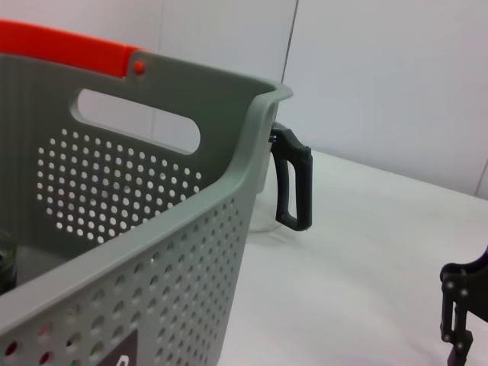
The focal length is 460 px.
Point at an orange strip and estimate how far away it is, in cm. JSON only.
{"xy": [69, 46], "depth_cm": 34.8}
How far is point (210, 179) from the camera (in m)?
0.32
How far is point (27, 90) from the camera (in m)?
0.36
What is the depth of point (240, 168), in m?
0.22
